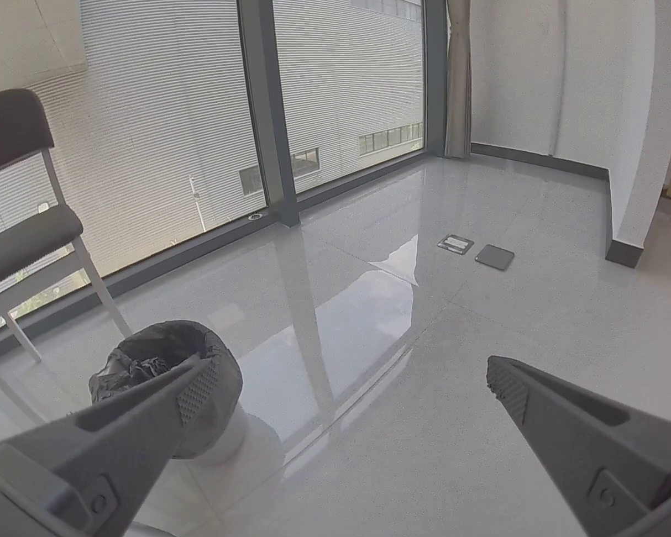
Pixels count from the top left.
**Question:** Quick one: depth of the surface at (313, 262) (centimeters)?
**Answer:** 108.6cm

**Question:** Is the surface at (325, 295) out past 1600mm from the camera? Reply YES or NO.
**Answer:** NO

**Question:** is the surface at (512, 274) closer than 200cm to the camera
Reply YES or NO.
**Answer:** YES

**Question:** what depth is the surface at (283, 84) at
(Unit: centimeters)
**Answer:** 115.1cm

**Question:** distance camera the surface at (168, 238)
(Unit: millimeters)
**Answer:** 1116mm

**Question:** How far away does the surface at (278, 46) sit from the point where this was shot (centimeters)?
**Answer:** 104.0cm

